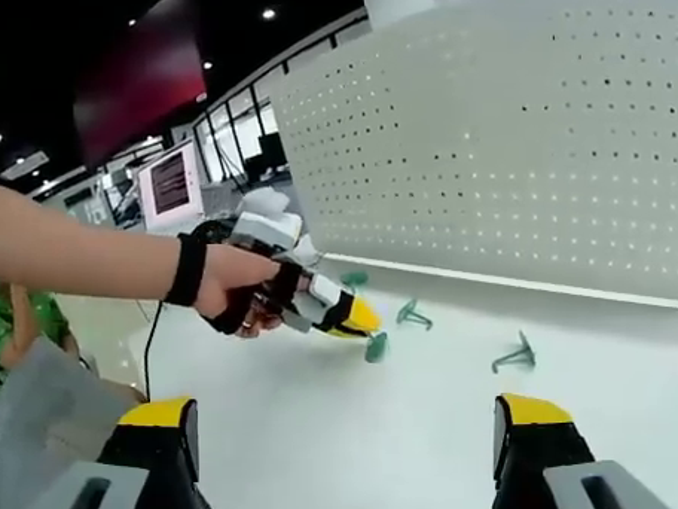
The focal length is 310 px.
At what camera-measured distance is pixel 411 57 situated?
13.18 inches

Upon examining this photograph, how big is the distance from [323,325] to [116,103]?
2.869 ft

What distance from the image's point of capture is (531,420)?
0.082m

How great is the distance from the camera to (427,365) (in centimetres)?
30.1

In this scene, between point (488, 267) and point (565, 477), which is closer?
point (565, 477)

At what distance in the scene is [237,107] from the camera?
4815mm

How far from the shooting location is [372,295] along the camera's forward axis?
1.522 feet

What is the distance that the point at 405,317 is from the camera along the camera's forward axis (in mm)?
388

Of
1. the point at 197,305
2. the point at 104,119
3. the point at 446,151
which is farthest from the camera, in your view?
the point at 104,119

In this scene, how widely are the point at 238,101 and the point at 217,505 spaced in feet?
18.406

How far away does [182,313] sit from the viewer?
58.1 cm

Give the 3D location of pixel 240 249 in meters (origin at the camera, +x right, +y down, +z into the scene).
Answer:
(-0.092, -0.005, 0.283)

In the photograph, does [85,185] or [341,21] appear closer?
[341,21]

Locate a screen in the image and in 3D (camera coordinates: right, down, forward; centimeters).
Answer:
(170, 182), at (-51.5, -22.0, 84.1)

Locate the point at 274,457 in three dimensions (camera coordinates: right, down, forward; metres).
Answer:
(-0.059, 0.183, 0.236)

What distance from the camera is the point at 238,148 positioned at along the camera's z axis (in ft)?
16.268

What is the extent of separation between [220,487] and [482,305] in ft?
1.168

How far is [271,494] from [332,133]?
49.3cm
